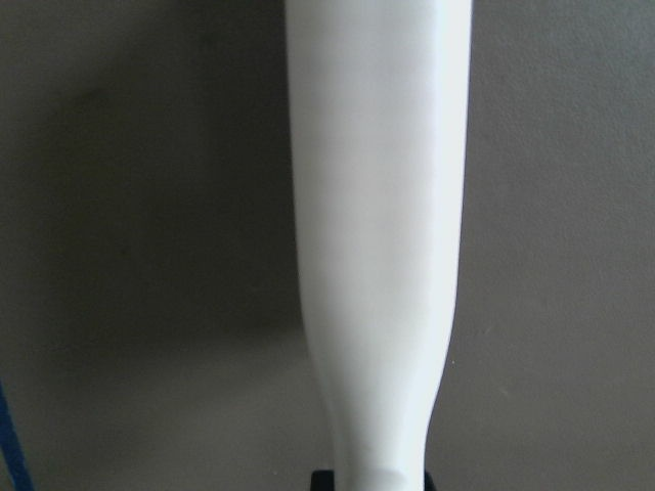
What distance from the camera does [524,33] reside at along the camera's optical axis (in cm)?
15.3

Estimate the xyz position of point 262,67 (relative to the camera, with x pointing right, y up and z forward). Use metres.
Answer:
(-0.023, 0.060, 0.161)

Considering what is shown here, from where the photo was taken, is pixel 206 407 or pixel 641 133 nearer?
pixel 641 133

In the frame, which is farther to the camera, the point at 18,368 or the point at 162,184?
the point at 18,368

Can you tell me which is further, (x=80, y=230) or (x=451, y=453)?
(x=451, y=453)

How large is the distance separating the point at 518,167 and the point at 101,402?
0.655 feet

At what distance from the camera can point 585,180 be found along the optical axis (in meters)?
0.166

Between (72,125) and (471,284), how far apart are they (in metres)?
0.160

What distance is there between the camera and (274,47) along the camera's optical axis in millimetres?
159

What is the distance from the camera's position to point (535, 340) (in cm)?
18.7

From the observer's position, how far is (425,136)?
105 millimetres

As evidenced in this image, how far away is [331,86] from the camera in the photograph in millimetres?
105

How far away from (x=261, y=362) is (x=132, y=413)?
0.067 metres

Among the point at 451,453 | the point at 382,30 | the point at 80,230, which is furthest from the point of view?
the point at 451,453

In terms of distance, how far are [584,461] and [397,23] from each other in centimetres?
20.0

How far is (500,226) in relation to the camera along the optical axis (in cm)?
17.4

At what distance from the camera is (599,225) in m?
0.171

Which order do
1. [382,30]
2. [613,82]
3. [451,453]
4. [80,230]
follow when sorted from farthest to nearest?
[451,453] > [80,230] > [613,82] > [382,30]

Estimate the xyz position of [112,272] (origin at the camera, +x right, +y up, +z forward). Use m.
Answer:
(-0.087, -0.012, 0.190)

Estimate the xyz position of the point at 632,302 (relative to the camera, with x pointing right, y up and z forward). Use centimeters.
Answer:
(11.6, -2.2, 17.9)

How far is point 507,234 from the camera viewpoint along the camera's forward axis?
175 millimetres

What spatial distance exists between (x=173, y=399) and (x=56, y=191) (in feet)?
0.325

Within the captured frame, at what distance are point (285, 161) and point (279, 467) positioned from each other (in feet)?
0.459
